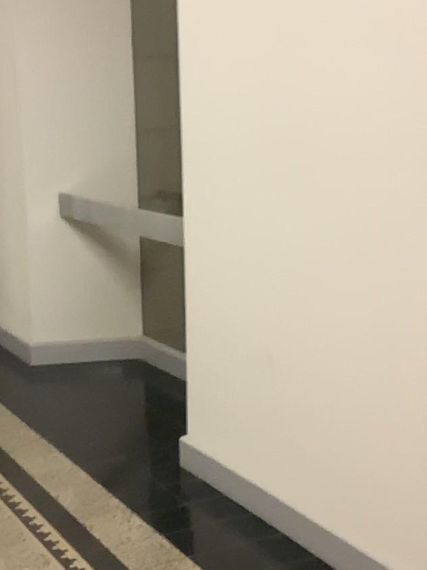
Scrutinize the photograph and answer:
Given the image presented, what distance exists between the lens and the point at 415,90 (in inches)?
114

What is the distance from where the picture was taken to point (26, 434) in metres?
4.68

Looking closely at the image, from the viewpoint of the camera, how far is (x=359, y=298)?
3.22m

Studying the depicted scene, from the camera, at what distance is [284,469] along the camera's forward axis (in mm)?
3691

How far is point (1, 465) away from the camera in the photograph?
171 inches

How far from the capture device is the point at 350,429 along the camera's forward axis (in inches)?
131

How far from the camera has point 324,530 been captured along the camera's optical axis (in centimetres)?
348

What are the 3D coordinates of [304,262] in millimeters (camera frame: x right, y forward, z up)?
(288, 3456, 72)

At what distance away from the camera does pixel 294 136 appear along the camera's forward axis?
3.43 m

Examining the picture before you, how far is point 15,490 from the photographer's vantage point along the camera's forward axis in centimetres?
409
